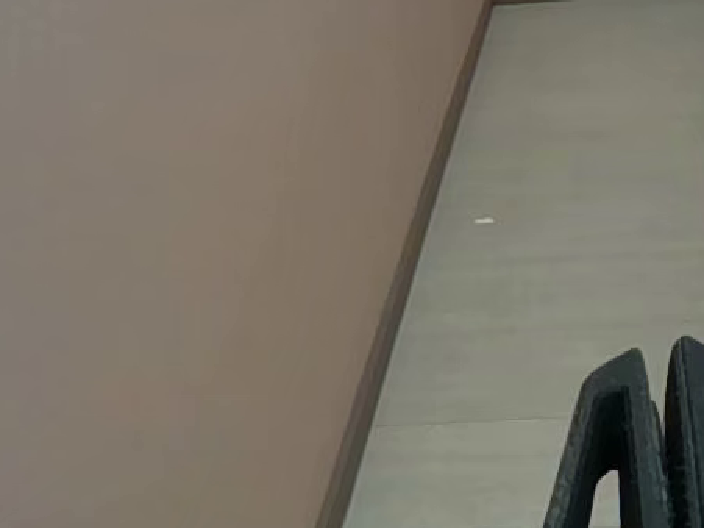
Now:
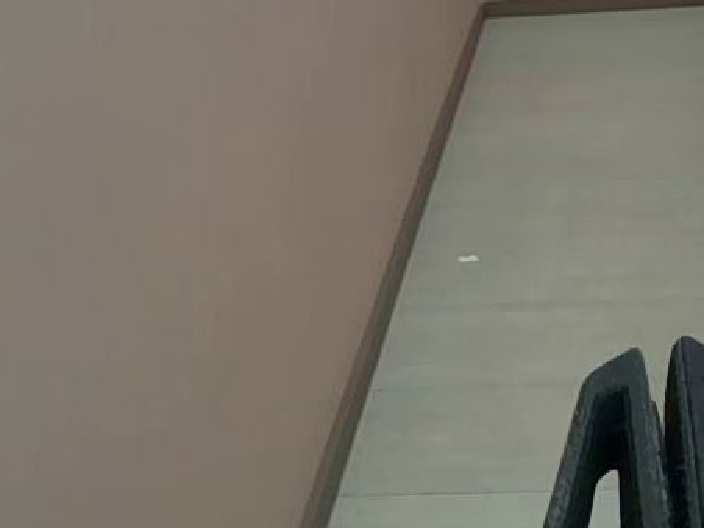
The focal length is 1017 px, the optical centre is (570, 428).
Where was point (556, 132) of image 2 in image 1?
[564, 108]
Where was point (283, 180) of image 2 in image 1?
[319, 137]
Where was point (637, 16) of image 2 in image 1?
[640, 2]
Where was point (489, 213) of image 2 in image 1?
[503, 181]
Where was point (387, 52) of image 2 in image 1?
[407, 31]
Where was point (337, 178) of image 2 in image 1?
[365, 141]
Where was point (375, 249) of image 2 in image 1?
[399, 210]
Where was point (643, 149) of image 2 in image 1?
[647, 121]
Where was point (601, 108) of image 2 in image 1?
[607, 86]
